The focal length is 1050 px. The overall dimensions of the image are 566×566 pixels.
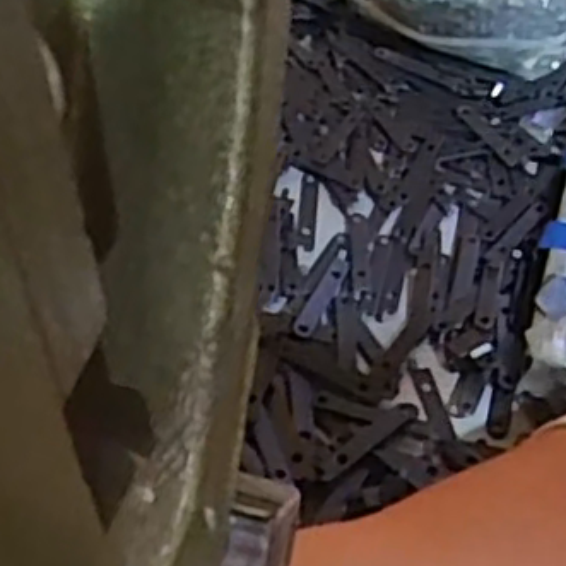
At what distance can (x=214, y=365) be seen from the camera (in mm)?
159

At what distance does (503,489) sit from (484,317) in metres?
0.141

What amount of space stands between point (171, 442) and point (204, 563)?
2.9 centimetres

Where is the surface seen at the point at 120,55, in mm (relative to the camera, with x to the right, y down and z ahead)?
(-24, -33, 152)

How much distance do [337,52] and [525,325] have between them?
0.221 metres

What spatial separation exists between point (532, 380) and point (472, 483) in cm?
10.9

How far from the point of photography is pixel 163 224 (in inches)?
6.19

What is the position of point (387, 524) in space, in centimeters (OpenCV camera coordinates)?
(3.1, 7.1, 31.4)

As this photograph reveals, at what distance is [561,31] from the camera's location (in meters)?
0.563

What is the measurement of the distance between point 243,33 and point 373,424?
29.3cm

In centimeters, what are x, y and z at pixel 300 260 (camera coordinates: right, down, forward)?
(0.8, -1.0, 48.5)

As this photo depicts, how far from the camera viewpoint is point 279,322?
0.453 metres

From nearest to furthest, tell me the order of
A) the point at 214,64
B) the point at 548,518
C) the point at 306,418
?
the point at 214,64 → the point at 548,518 → the point at 306,418

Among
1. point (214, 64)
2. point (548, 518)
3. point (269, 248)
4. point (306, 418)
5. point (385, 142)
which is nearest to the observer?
point (214, 64)

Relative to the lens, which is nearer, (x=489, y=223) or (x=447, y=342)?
(x=447, y=342)

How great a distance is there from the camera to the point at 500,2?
0.532 m

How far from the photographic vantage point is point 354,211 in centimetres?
50.5

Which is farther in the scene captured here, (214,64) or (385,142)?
(385,142)

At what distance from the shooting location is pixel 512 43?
0.548 metres

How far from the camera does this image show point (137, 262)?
0.526ft

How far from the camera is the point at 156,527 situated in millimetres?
166

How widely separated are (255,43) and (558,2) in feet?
1.455

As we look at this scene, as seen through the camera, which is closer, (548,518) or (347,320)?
(548,518)
